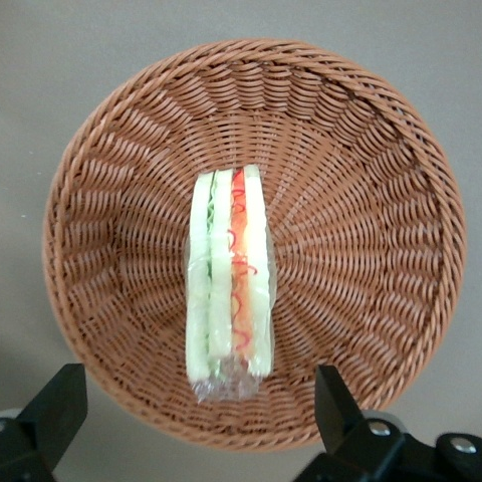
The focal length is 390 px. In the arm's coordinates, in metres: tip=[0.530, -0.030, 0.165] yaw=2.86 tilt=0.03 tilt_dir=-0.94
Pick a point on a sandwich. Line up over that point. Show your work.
Sandwich: pixel (230, 281)
Where the gripper would land: (212, 329)
Error right in the image ≈ 0.010 m
Error up in the image ≈ 0.023 m
Image right, in the arm's axes = (cos(yaw), sin(yaw)) = (cos(2.86), sin(2.86)) = (-0.961, 0.278)
Image up, in the arm's axes = (-sin(yaw), cos(yaw)) = (-0.278, -0.961)
Move = error right × image right + error up × image up = 0.010 × (-0.961, 0.278) + 0.023 × (-0.278, -0.961) = (-0.016, -0.019) m
Goal = tip + move = (0.530, -0.030) + (-0.016, -0.019) = (0.514, -0.049) m
Distance to move = √((-0.016)² + (-0.019)²) = 0.025 m
Lined up already (within 0.02 m)? 0.025 ≥ 0.02, so no
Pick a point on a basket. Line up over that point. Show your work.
Basket: pixel (360, 201)
Where the gripper would land: (212, 329)
Error right in the image ≈ 0.109 m
Error up in the image ≈ 0.066 m
Image right, in the arm's axes = (cos(yaw), sin(yaw)) = (cos(2.86), sin(2.86)) = (-0.961, 0.278)
Image up, in the arm's axes = (-sin(yaw), cos(yaw)) = (-0.278, -0.961)
Move = error right × image right + error up × image up = 0.109 × (-0.961, 0.278) + 0.066 × (-0.278, -0.961) = (-0.123, -0.033) m
Goal = tip + move = (0.530, -0.030) + (-0.123, -0.033) = (0.407, -0.063) m
Distance to move = √((-0.123)² + (-0.033)²) = 0.127 m
Lined up already (within 0.02 m)? 0.127 ≥ 0.02, so no
